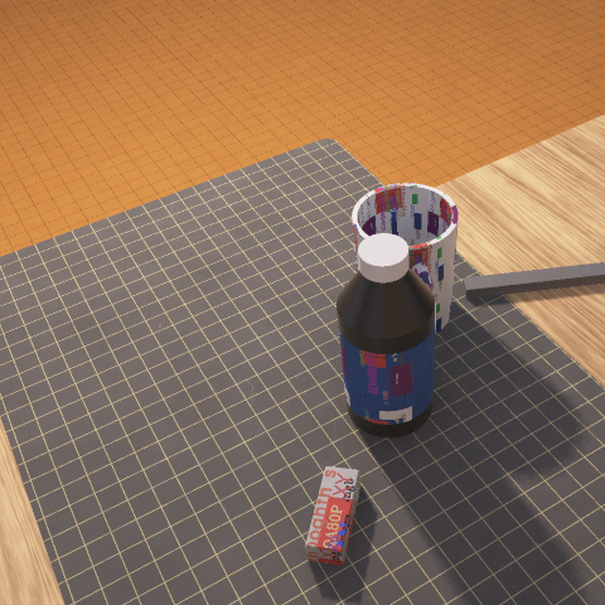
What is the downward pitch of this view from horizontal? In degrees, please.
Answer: 44 deg
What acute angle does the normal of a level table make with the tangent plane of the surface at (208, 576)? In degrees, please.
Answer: 90 deg
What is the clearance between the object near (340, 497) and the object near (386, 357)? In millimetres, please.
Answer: 40 mm
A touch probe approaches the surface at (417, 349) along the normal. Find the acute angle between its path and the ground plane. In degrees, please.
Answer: 0 deg
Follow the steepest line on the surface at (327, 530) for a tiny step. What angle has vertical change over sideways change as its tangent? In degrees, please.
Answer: 0 deg
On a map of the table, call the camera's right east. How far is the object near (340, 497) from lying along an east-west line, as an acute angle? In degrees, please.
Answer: 77 deg
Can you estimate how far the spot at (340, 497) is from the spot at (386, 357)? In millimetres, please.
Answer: 92 mm
